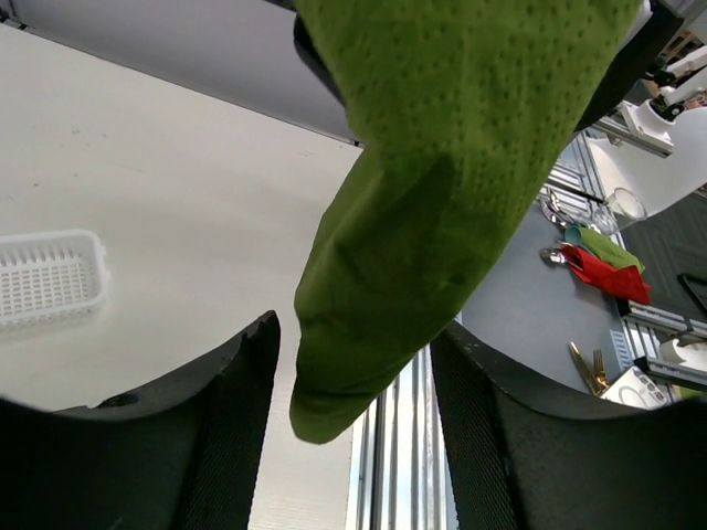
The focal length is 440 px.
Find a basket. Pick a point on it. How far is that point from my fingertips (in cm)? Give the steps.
Where the fingertips would meet: pixel (348, 315), depth ~ 14.9 cm
Basket: pixel (52, 271), depth ~ 52.1 cm
Ahead = object depth - fingertip depth = 52.1 - 14.9 = 37.2 cm
Right of the fingertips ~ -36.2 cm
Down from the fingertips ~ -0.8 cm
Straight-line distance = sqrt(ahead**2 + right**2 + down**2) = sqrt(37.2**2 + (-36.2)**2 + (-0.8)**2) = 51.9 cm
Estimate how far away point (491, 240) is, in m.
0.068
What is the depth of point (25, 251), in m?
0.513
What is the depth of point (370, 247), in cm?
7.3
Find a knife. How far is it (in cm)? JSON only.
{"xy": [580, 363], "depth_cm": 74.4}
